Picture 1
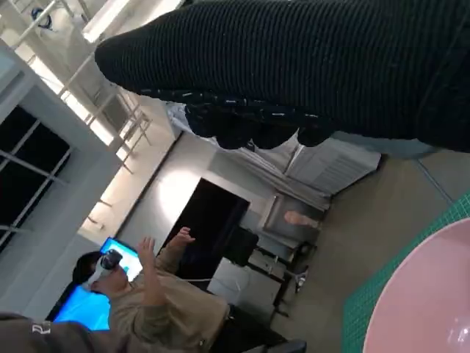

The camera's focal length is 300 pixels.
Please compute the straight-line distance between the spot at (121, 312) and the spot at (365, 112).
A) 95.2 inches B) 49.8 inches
B

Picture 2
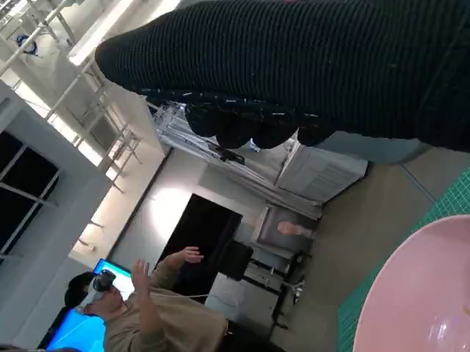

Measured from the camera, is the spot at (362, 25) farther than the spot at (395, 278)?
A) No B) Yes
A

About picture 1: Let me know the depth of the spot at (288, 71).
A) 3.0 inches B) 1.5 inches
A

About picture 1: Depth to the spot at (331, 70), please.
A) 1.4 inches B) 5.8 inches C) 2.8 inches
C

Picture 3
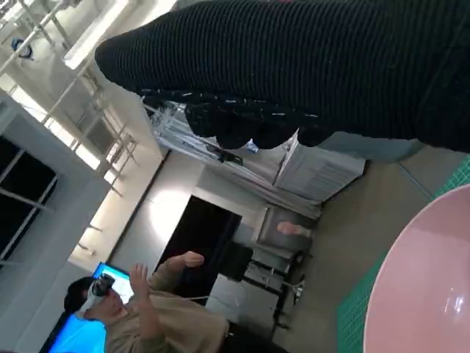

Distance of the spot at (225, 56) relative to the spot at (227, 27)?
0.3 inches.

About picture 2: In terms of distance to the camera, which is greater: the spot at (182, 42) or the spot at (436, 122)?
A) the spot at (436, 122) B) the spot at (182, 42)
B

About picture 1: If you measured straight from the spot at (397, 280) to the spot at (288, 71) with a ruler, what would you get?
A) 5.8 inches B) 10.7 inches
B

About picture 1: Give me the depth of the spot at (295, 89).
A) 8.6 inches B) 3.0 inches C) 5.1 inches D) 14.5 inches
B

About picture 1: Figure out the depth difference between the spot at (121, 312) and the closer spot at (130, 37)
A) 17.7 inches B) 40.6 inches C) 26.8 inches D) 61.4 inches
B

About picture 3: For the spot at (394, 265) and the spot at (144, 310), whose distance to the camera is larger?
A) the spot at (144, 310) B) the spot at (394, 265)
A

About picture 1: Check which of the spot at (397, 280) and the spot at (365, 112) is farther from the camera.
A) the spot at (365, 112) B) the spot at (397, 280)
B

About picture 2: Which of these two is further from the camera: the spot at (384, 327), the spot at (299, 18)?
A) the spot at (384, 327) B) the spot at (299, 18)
A

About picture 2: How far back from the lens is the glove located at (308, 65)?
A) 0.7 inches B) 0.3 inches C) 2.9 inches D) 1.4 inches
C

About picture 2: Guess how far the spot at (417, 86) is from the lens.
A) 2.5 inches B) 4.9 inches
A

